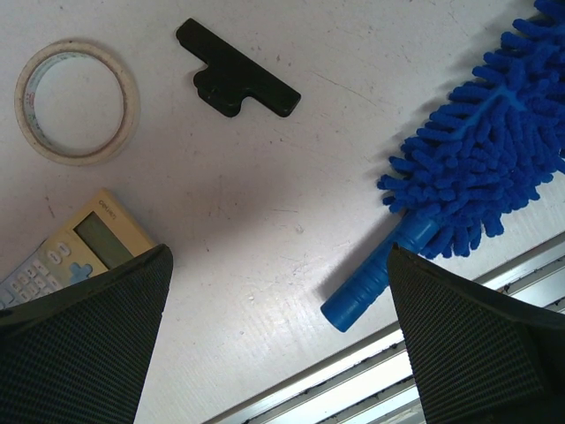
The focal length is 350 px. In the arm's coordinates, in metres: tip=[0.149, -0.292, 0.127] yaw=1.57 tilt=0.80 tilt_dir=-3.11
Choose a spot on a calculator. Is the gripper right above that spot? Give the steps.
Calculator: at (101, 238)
Where the gripper would land: (284, 222)
Gap right in the picture ≈ -0.139 m
Gap up in the picture ≈ -0.010 m
Picture right, in the arm's axes = (cos(yaw), sin(yaw)) = (cos(1.57), sin(1.57)) = (0.001, 1.000)
Picture up, in the arm's axes = (-sin(yaw), cos(yaw)) = (-1.000, 0.001)
Move = gap right × picture right + gap up × picture up = -0.139 × (0.001, 1.000) + (-0.010) × (-1.000, 0.001) = (0.010, -0.139) m
Goal = tip + move = (0.149, -0.292) + (0.010, -0.139) = (0.159, -0.431) m
Distance to move = √(0.010² + (-0.139)²) = 0.139 m
Lined up (within 0.02 m)? 0.139 ≥ 0.02, so no
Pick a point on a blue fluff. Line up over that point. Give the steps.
Blue fluff: at (473, 165)
Where the gripper would land: (284, 222)
Gap right in the picture ≈ 0.123 m
Gap up in the picture ≈ 0.042 m
Picture right, in the arm's axes = (cos(yaw), sin(yaw)) = (cos(1.57), sin(1.57)) = (0.001, 1.000)
Picture up, in the arm's axes = (-sin(yaw), cos(yaw)) = (-1.000, 0.001)
Move = gap right × picture right + gap up × picture up = 0.123 × (0.001, 1.000) + 0.042 × (-1.000, 0.001) = (-0.042, 0.123) m
Goal = tip + move = (0.149, -0.292) + (-0.042, 0.123) = (0.107, -0.169) m
Distance to move = √((-0.042)² + 0.123²) = 0.130 m
Lined up to begin with (within 0.02 m)? 0.130 ≥ 0.02, so no
